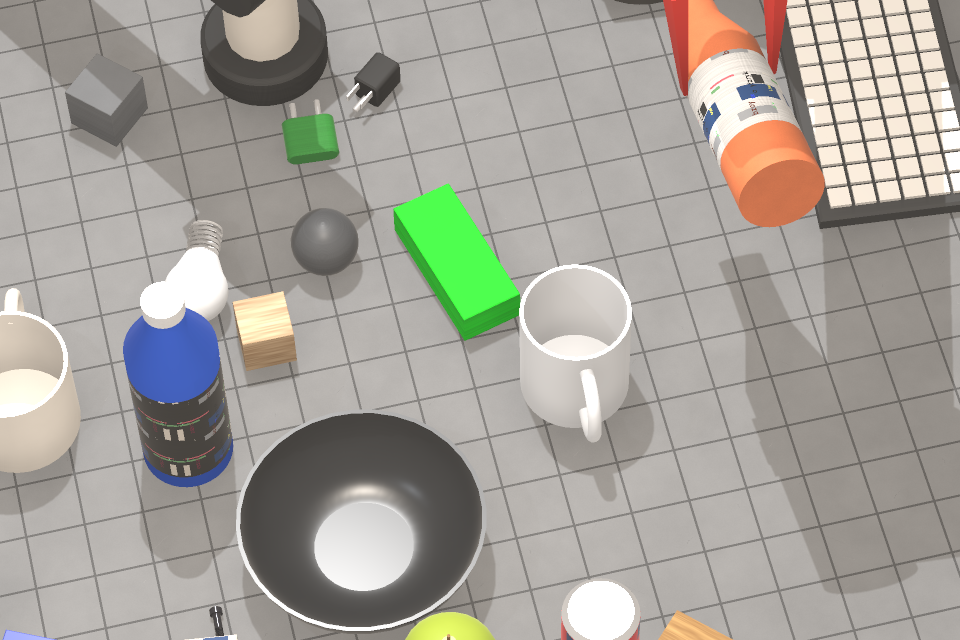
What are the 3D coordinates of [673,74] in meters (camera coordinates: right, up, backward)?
(0.151, 0.192, -2.735)

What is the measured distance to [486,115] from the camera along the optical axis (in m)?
2.718

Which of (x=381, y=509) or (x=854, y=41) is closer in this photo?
(x=381, y=509)

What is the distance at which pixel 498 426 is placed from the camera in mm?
2573

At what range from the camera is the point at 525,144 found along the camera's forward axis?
270.3 centimetres

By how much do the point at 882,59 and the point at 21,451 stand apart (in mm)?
734

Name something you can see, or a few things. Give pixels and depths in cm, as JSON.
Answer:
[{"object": "bulb", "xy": [202, 270], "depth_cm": 259.2}, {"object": "mug", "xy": [575, 347], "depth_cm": 260.3}]

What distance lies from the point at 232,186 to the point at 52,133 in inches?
5.93

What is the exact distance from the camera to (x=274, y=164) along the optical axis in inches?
106.17

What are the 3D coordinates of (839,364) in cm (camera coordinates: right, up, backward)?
(26.7, -3.3, -259.6)

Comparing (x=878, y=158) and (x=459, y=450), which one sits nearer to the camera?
(x=459, y=450)

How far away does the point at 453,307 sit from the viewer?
2.598 metres

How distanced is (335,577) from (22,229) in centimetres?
38.9

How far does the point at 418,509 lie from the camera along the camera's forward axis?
2.533 metres

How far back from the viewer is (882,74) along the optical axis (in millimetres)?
2711

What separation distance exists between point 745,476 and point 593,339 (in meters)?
0.158

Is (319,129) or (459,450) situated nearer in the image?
(459,450)

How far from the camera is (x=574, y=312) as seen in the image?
258.1 cm
